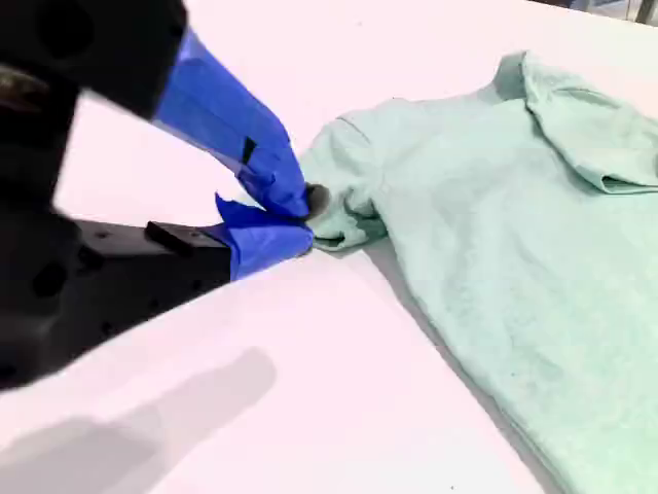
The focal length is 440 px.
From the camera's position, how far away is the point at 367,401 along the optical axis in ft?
0.506
